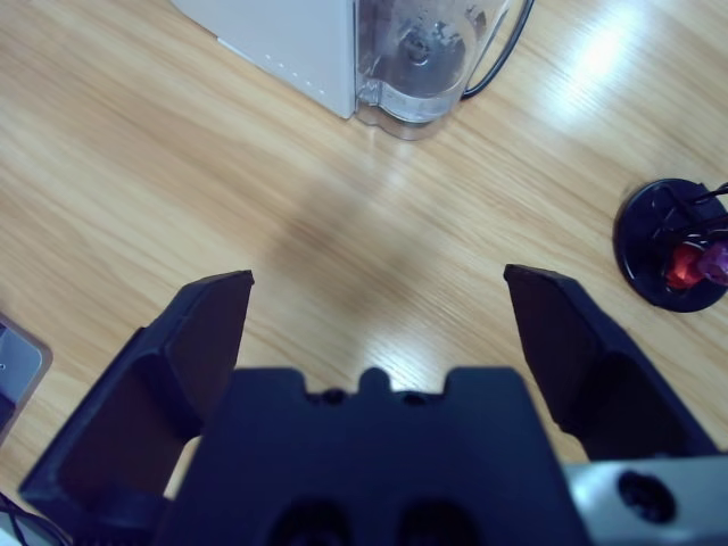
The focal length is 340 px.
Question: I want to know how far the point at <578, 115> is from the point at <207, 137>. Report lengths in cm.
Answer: About 30 centimeters, straight-line.

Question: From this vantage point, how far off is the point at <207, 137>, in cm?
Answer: The depth is 26 centimeters.

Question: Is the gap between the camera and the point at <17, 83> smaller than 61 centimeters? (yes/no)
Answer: Yes

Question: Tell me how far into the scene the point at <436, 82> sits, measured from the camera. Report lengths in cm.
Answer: Maybe 20 centimeters.

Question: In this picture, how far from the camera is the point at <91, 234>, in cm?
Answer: The point at <91, 234> sits about 25 centimeters away.

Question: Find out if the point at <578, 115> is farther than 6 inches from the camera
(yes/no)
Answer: Yes

